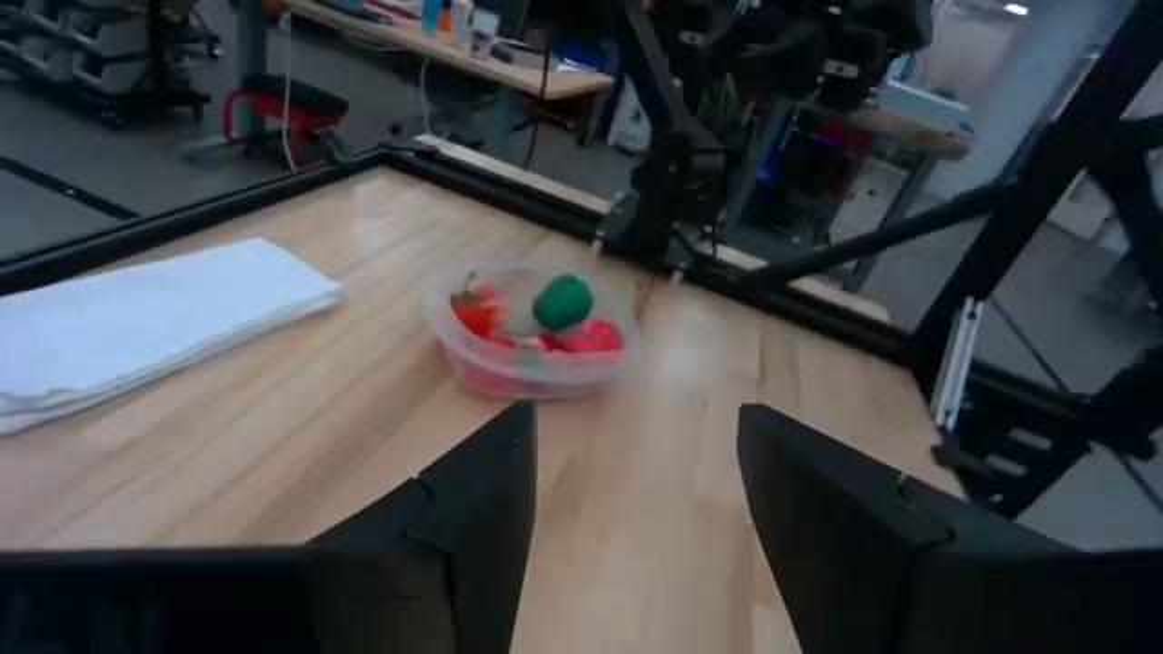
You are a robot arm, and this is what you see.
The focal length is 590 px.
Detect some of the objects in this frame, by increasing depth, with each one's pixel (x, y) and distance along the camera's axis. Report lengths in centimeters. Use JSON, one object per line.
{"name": "white folded cloth", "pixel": [66, 347], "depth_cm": 35.6}
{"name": "wooden desk", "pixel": [644, 540], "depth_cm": 37.5}
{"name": "clear plastic bowl", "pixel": [486, 367], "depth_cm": 42.0}
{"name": "red toy strawberry", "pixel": [480, 309], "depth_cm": 47.1}
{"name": "green toy vegetable", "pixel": [567, 300], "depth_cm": 52.5}
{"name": "wooden desk", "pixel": [406, 33], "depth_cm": 195.2}
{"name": "wooden desk", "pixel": [933, 142], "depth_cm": 206.4}
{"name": "red stool", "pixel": [311, 109], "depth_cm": 251.0}

